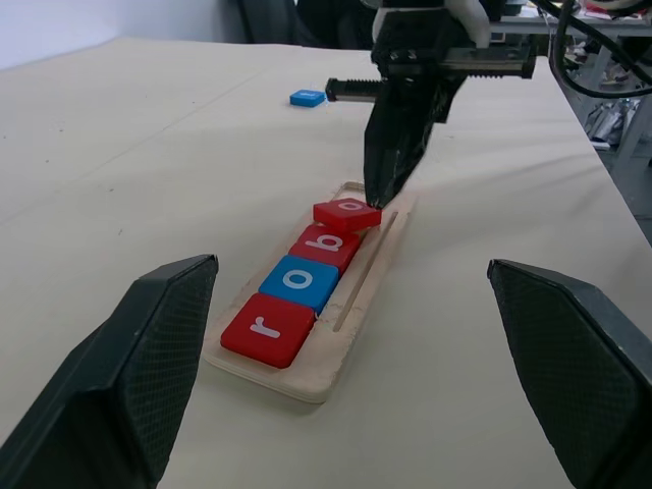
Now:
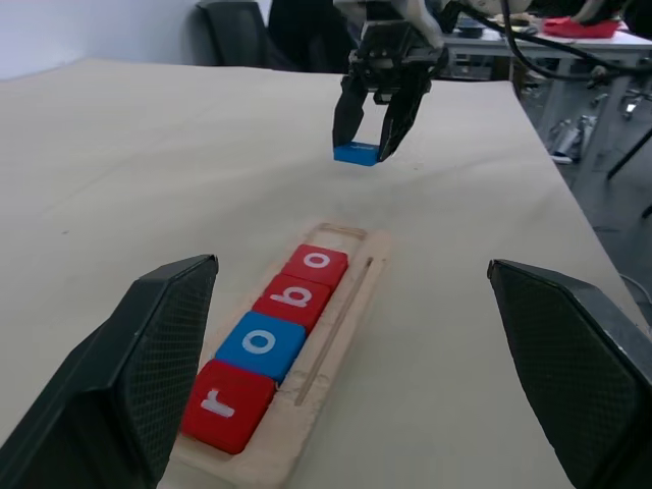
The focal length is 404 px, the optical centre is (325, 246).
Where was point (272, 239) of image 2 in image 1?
[300, 196]
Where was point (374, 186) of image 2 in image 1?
hidden
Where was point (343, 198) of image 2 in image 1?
hidden
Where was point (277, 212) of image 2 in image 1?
[305, 172]
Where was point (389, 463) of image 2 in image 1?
[410, 392]
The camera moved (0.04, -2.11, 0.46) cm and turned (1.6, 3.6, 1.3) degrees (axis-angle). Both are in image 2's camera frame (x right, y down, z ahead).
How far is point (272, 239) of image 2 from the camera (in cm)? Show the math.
Match in image 1: (300, 196)
Lens distortion: small
Without the rotation = (300, 196) rotated by (-1.6, -3.6, -1.3) degrees = (273, 208)
Disparity in y = 208 − 239 = -31 px
Pixels from centre = 208 − 246 = -38 px
Depth = (focal length × move down − pixels from centre × move ahead) ÷ disparity = (404 × (-2.11) − (-38) × 0.46) ÷ (-31) = (-852.44 − (-17.48)) ÷ (-31) = -834.96 ÷ (-31) = 26.9 cm
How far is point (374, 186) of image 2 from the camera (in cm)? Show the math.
Match in image 1: hidden, so can't triangulate
Estimated depth ≈ 33.7 cm
